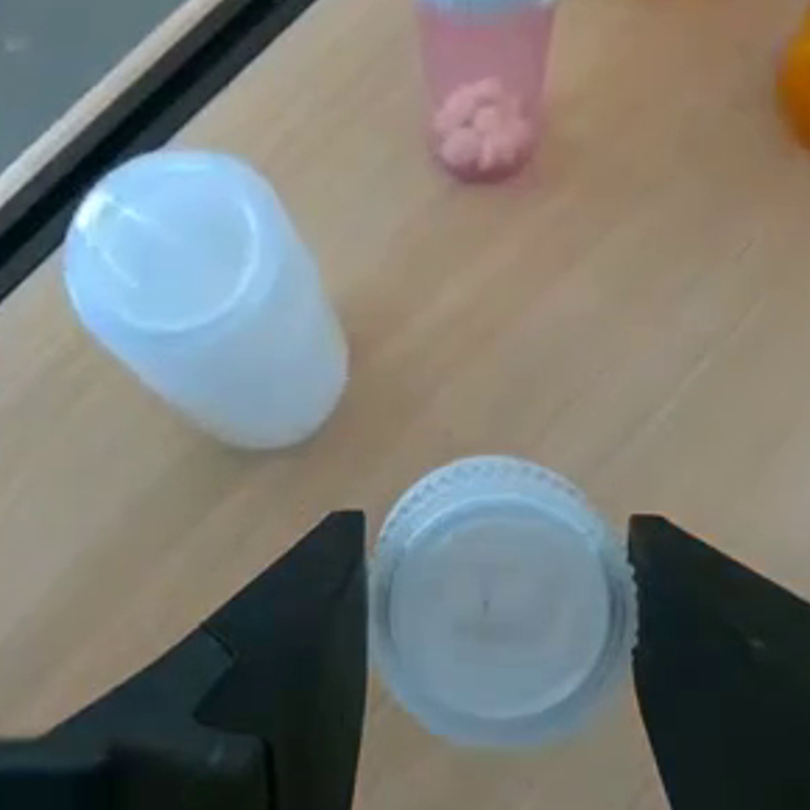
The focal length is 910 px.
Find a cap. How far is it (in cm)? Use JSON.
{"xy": [504, 596], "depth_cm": 9.6}
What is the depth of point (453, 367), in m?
0.175
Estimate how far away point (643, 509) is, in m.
0.167
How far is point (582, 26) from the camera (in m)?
0.192
